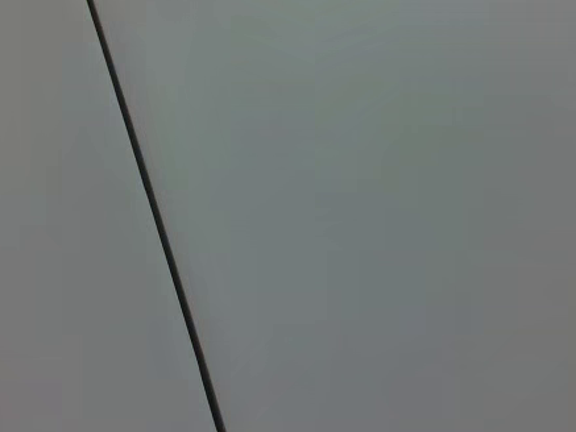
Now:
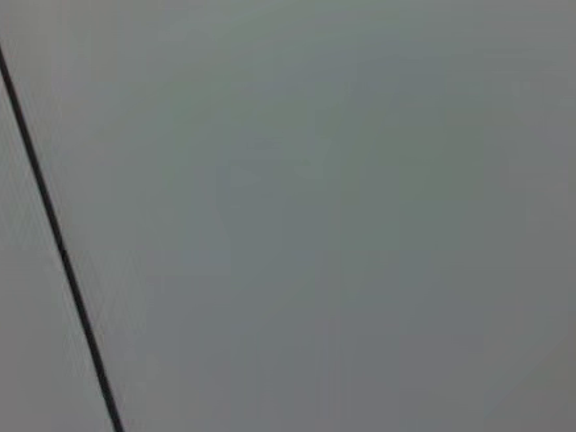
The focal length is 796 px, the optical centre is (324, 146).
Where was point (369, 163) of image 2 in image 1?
[466, 186]
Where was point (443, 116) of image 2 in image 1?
[540, 140]
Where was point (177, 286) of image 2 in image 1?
[279, 301]
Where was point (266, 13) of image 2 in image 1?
[364, 36]
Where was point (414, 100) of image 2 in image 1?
[511, 124]
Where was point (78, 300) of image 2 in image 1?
[186, 311]
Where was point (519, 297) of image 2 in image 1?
out of view
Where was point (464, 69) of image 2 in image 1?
[561, 93]
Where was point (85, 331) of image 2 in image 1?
[192, 341]
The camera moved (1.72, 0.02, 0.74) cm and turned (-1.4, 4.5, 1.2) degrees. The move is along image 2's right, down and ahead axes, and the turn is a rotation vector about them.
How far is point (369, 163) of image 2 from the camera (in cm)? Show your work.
In image 1: (466, 186)
Lens distortion: small
Corrected for the turn = (466, 186) rotated by (1.4, -4.5, -1.2) degrees = (403, 164)
Parallax in x = 403 - 369 = 34 px
Pixels from centre = 403 - 324 = 79 px
Depth = (focal length × move right - pixels from centre × move ahead) / parallax = (796 × 1.72 - 79 × 0.74) / 34 = (1369.12 - 58.46) / 34 = 1310.66 / 34 = 38.5 cm
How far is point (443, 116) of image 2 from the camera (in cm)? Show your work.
In image 1: (540, 140)
Lens distortion: small
Corrected for the turn = (540, 140) rotated by (1.4, -4.5, -1.2) degrees = (474, 117)
Parallax in x = 474 - 443 = 31 px
Pixels from centre = 474 - 324 = 150 px
Depth = (focal length × move right - pixels from centre × move ahead) / parallax = (796 × 1.72 - 150 × 0.74) / 31 = (1369.12 - 111) / 31 = 1258.12 / 31 = 40.6 cm
